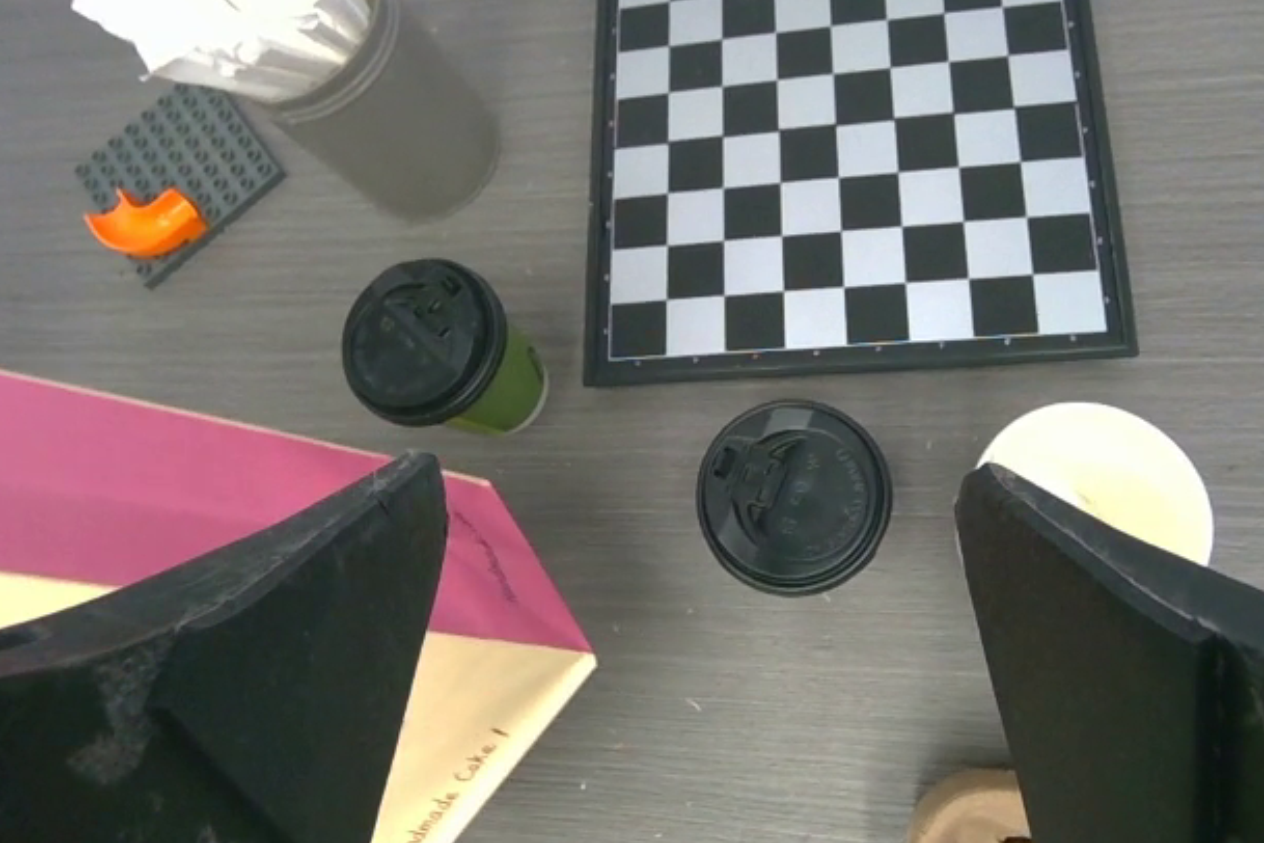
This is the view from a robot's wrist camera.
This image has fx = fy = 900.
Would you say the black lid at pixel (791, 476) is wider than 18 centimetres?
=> no
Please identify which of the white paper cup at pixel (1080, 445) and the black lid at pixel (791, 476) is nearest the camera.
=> the white paper cup
